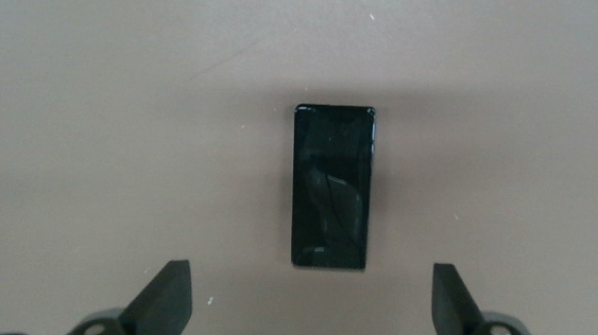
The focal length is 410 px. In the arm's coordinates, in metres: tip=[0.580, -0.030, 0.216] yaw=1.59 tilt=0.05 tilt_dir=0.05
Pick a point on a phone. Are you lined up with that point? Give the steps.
Phone: at (334, 135)
Going straight down, the gripper lands at: (327, 152)
Error right in the image ≈ 0.005 m
Error up in the image ≈ 0.016 m
Image right, in the arm's axes = (cos(yaw), sin(yaw)) = (cos(1.59), sin(1.59)) = (-0.019, 1.000)
Image up, in the arm's axes = (-sin(yaw), cos(yaw)) = (-1.000, -0.019)
Move = error right * image right + error up * image up = 0.005 * (-0.019, 1.000) + 0.016 * (-1.000, -0.019) = (-0.016, 0.005) m
New position = tip + move = (0.580, -0.030) + (-0.016, 0.005) = (0.564, -0.025) m
Length of the move = sqrt((-0.016)^2 + 0.005^2) = 0.017 m
Lined up (within 0.02 m)? 0.017 < 0.02, so yes
